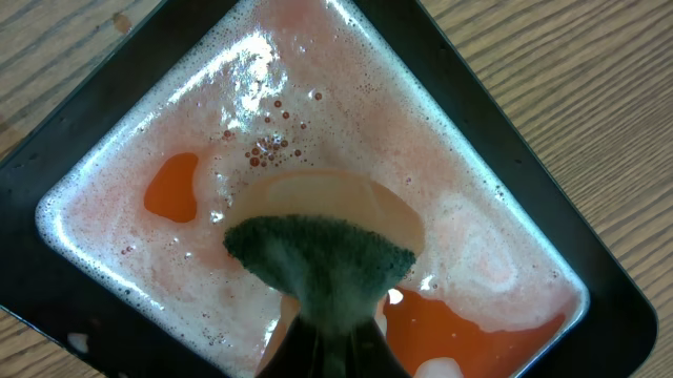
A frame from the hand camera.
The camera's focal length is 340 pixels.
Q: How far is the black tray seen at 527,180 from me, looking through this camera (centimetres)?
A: That's 16.1cm.
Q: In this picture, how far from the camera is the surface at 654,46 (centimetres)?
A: Maybe 19.0cm.
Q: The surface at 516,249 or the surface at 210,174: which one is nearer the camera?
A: Should be the surface at 210,174.
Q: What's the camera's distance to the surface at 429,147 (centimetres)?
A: 17.2cm, roughly.
